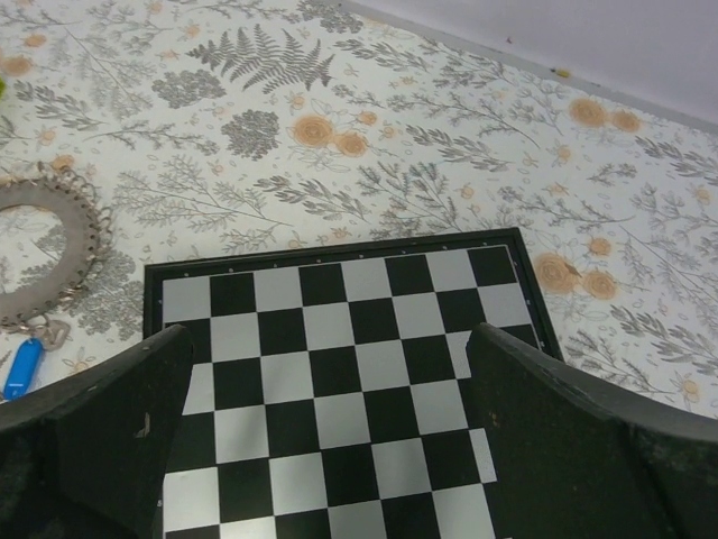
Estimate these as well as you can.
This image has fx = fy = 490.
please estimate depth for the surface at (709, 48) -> 49.3cm.
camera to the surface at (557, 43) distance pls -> 54.3cm.
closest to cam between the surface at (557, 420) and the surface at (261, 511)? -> The surface at (557, 420).
